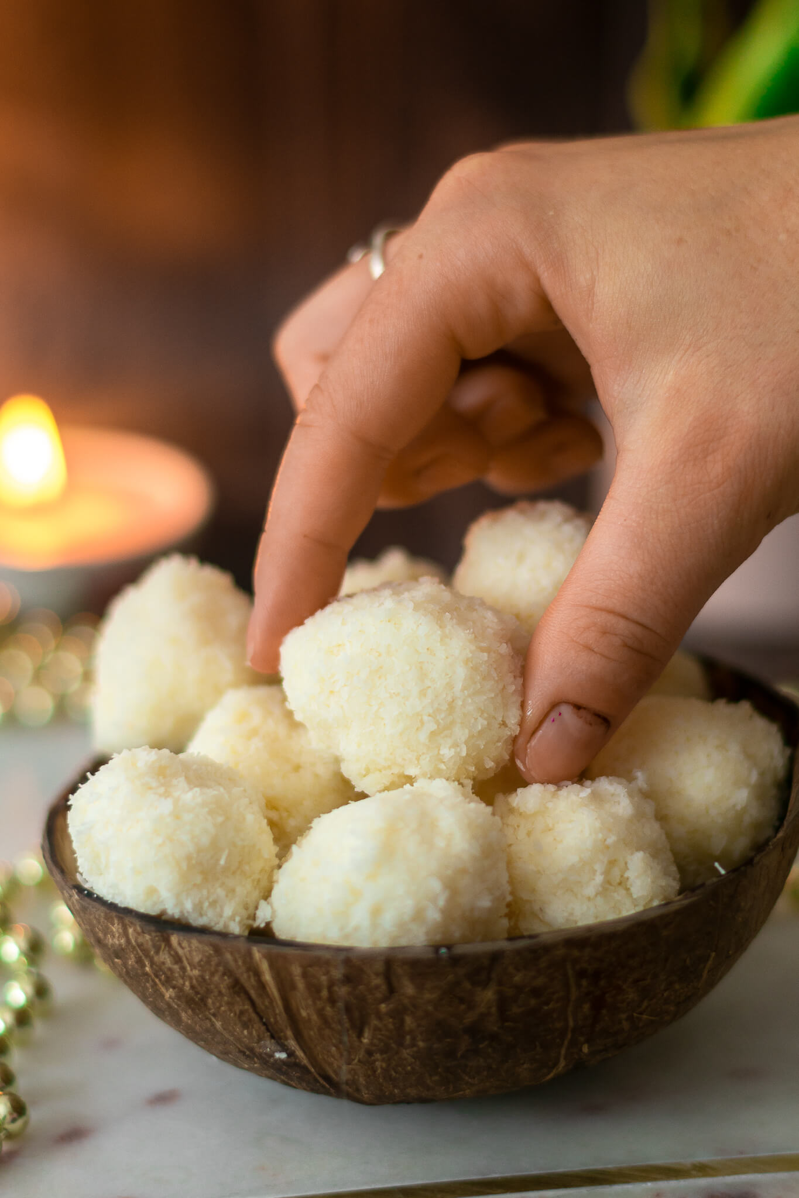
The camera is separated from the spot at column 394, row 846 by 26 cm.
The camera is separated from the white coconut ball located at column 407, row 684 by 28 cm.
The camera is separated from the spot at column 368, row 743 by 28 cm.
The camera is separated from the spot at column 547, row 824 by 28 cm.
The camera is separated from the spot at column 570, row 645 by 28 cm.
